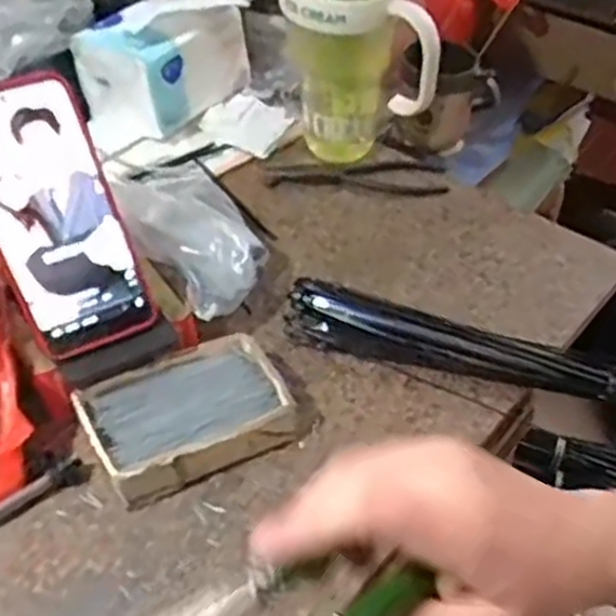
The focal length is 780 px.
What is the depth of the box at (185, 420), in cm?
54.6
